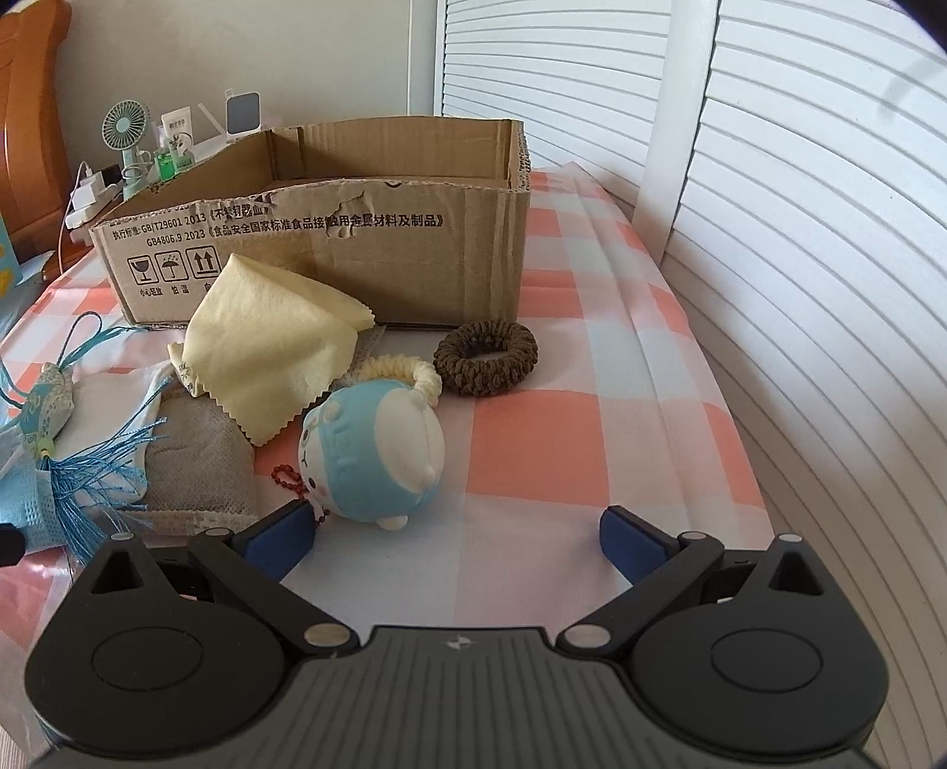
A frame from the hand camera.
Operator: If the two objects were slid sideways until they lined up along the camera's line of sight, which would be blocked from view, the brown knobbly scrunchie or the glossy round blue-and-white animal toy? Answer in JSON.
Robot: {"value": "the brown knobbly scrunchie"}
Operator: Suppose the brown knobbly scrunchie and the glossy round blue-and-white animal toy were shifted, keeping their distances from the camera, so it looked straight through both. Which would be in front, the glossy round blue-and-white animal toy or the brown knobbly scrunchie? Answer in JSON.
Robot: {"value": "the glossy round blue-and-white animal toy"}
